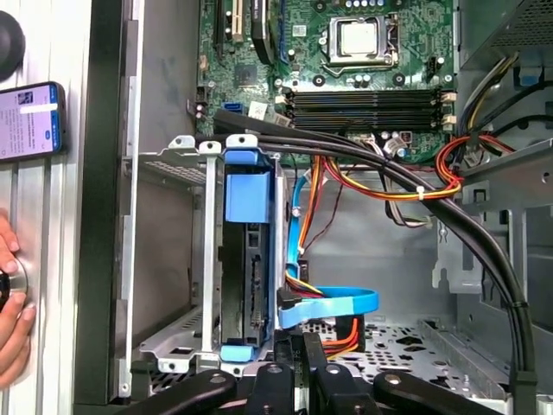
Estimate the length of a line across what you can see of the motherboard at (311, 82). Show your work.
Physical size: about 24.2 cm
Edge pixels: (198, 82), (454, 82)
Size in pixels = 454 - 198 = 256 px
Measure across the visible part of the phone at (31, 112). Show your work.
Physical size: about 7.9 cm
Edge pixels: (30, 85), (34, 157)
Size in pixels = sqrt((34 - 30)^2 + (157 - 85)^2) = 72 px
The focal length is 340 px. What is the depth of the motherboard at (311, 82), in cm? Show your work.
Depth = focal length * physical size / size in pixels = 340 * 24.2 / 256 = 32.1 cm
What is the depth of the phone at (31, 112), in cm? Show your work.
Depth = focal length * physical size / size in pixels = 340 * 7.9 / 72 = 37.3 cm
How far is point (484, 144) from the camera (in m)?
0.293
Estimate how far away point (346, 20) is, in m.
0.322
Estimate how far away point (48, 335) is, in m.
0.362
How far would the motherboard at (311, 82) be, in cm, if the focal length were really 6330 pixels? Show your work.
Depth = focal length * physical size / size in pixels = 6330 * 24.2 / 256 = 598.4 cm
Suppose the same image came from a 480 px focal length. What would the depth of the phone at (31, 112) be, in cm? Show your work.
Depth = focal length * physical size / size in pixels = 480 * 7.9 / 72 = 52.7 cm
